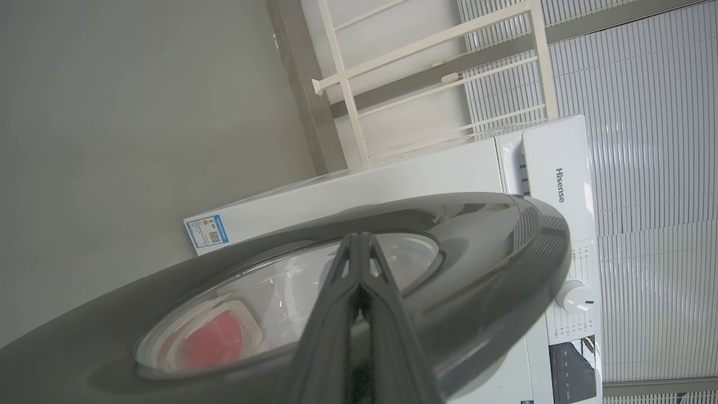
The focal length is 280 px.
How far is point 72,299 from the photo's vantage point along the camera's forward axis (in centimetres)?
44.3
